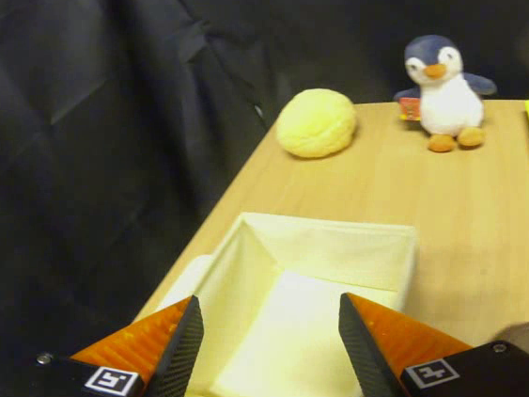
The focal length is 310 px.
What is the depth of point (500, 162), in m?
0.413
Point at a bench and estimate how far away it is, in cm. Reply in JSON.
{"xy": [499, 239], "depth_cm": 32.4}
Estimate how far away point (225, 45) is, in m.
0.929
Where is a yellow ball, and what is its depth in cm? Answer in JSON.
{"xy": [317, 123], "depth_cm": 57.0}
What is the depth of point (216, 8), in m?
0.833
